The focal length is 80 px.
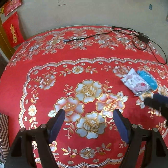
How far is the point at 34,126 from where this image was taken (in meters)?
0.135

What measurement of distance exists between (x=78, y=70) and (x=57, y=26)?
0.397 m

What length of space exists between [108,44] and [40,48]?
274mm

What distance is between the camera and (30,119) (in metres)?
0.142

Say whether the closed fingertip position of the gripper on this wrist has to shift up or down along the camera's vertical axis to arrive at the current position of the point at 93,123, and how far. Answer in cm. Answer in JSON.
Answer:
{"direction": "down", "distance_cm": 3.4}

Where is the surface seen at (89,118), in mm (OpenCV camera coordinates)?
(10, 68, 146)

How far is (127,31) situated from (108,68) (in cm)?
37.5

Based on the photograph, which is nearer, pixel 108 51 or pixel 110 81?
pixel 110 81

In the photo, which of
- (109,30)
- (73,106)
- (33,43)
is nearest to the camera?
(73,106)

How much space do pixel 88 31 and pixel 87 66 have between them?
0.246 metres

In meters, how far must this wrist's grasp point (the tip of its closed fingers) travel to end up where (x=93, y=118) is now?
0.033

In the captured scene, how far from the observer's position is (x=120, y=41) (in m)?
0.285

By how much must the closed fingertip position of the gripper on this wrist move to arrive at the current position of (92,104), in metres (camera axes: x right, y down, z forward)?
(0.009, -0.001, 0.033)

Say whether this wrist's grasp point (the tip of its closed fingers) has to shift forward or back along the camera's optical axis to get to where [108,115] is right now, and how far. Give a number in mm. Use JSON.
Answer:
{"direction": "forward", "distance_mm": 19}

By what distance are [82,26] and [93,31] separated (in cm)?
11.1

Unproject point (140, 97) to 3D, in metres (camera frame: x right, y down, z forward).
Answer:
(0.142, 0.033, 0.161)

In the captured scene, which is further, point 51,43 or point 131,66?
point 51,43

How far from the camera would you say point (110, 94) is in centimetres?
17.0

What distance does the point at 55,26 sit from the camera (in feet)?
1.233

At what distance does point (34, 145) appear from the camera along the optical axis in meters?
0.112

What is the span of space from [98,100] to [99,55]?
142mm

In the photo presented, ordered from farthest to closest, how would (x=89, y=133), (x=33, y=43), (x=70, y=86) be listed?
(x=33, y=43) > (x=70, y=86) > (x=89, y=133)

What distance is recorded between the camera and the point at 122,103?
157mm

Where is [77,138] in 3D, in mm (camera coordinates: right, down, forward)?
(-15, 105, 126)

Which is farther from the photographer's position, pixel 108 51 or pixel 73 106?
pixel 108 51

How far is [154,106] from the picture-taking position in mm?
85

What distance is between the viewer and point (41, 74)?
204mm
